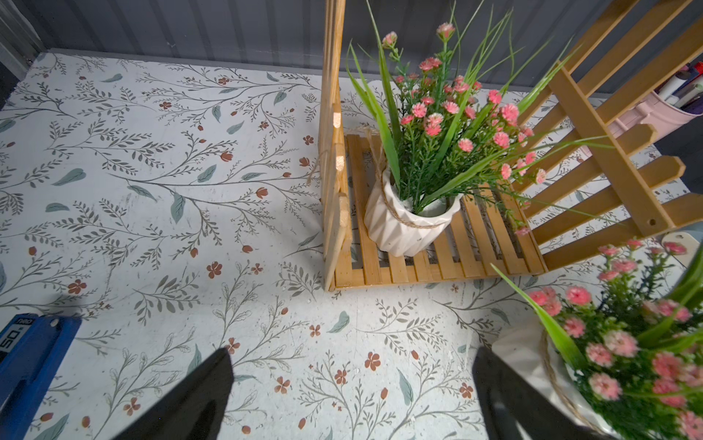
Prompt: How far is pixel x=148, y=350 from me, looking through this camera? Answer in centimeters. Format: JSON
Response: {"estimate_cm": 23.6}

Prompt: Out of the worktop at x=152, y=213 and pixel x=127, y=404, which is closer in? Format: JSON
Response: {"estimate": "pixel x=127, y=404"}

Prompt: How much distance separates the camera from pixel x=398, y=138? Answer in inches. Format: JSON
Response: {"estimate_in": 8.6}

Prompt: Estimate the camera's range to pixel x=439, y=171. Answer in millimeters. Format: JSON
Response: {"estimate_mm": 204}

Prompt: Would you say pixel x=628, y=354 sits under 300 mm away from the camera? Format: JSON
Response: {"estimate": true}

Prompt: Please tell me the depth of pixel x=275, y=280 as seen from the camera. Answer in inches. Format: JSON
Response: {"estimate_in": 11.1}

